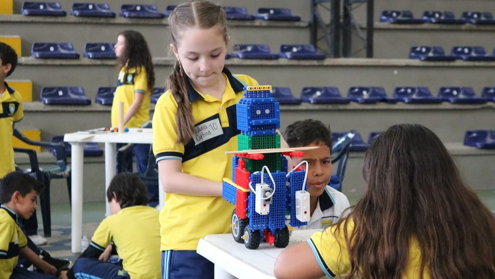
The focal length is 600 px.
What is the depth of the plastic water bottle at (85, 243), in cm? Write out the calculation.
Endpoints: (83, 235), (83, 251)
True size ≈ 10.5 cm
Size in pixels = 251 - 235 = 16 px
Depth = focal length * true size / size in pixels = 600 * 10.5 / 16 = 393.8 cm
